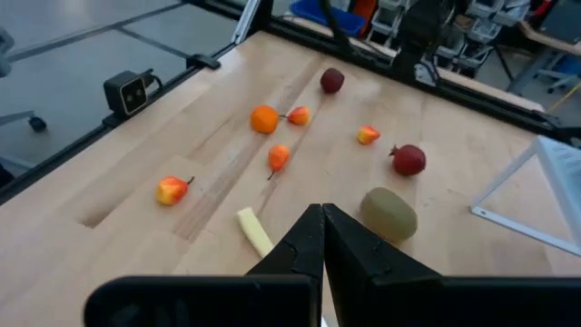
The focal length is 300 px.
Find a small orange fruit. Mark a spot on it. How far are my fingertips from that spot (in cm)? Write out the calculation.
Where the fingertips would meet: at (321, 215), depth ≈ 10.9 cm
Small orange fruit: at (265, 114), depth ≈ 44.5 cm
Forward = object depth - fingertip depth = 44.5 - 10.9 = 33.6 cm
Right of the fingertips ≈ -5.1 cm
Down from the fingertips ≈ -9.5 cm
Distance = √(forward² + right² + down²) = √(33.6² + (-5.1)² + (-9.5)²) = 35.3 cm
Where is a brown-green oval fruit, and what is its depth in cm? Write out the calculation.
Location: (390, 217)
Edge pixels: (363, 198), (414, 233)
Size in the image = √((414 - 363)² + (233 - 198)²) = 62 px
Actual size ≈ 7.0 cm
Depth = focal length × actual size / size in the image = 300 × 7.0 / 62 = 33.9 cm
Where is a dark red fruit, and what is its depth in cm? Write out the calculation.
Location: (331, 78)
Edge pixels: (325, 92), (337, 70)
Size in the image = √((337 - 325)² + (92 - 70)²) = 25 px
Actual size ≈ 4.7 cm
Depth = focal length × actual size / size in the image = 300 × 4.7 / 25 = 56.4 cm
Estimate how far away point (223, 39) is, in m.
2.490
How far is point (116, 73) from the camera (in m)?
1.867
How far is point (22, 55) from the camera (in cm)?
178.7
